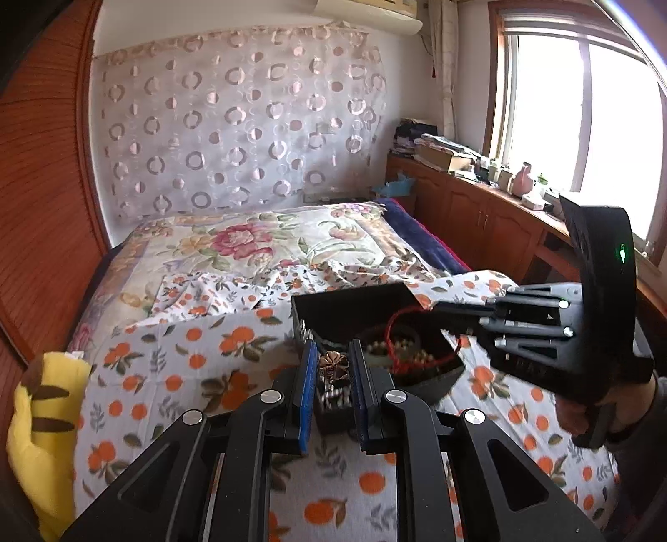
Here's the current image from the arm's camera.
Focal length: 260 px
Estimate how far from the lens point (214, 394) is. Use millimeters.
215 mm
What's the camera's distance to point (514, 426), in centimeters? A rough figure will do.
19 cm
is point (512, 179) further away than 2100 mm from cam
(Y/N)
N
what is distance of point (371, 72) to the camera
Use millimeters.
1537 mm
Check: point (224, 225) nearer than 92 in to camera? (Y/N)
Y
